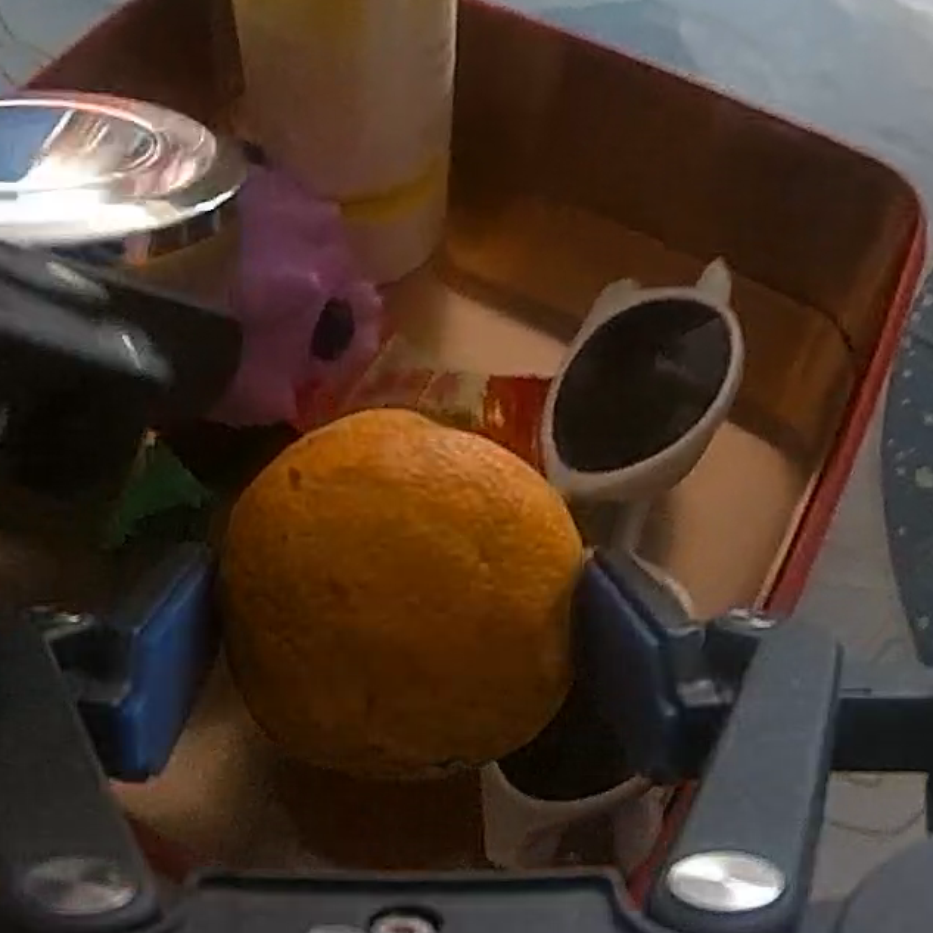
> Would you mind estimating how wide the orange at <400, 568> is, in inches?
1.6
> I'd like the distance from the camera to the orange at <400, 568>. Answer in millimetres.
119
